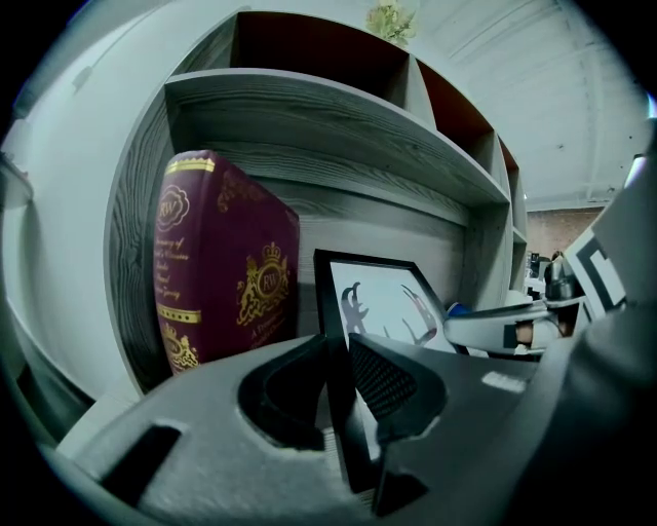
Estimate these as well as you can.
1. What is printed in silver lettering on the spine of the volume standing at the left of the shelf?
The lettering on that spine is gold, not silver.
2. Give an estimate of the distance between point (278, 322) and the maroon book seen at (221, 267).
approx. 10.6 centimeters
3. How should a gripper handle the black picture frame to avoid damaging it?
Grip it gently by its edge and keep it steady, without pressing on the picture area.
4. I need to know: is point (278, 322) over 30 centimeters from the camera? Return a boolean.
false
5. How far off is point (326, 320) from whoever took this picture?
approx. 11.7 centimeters
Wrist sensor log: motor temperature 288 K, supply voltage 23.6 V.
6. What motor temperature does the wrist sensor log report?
The log reports a motor temperature of 288 K.
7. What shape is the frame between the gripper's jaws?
Rectangular
